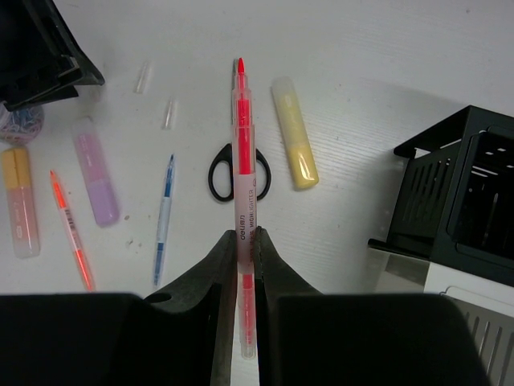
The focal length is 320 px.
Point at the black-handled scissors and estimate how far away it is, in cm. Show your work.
Position in the image: (223, 156)
Edge pixels: (220, 150), (220, 201)
Size in the image = 201 - 150 = 51 px
Real size: about 5.4 cm
Depth = focal length * real size / size in the image = 320 * 5.4 / 51 = 33.9 cm
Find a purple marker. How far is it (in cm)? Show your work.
Position in the image: (102, 199)
Edge pixels: (80, 119), (109, 224)
Size in the image = sqrt((109 - 80)^2 + (224 - 119)^2) = 109 px
Real size: about 12.0 cm
Depth = focal length * real size / size in the image = 320 * 12.0 / 109 = 35.2 cm
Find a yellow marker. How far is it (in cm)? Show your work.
Position in the image: (303, 172)
Edge pixels: (279, 78), (308, 186)
Size in the image = sqrt((308 - 279)^2 + (186 - 78)^2) = 112 px
Real size: about 12.2 cm
Depth = focal length * real size / size in the image = 320 * 12.2 / 112 = 34.9 cm
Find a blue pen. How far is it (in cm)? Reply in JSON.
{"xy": [163, 224], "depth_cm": 33.4}
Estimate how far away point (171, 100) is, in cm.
34.7
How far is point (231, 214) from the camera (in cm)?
33.6
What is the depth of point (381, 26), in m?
0.348
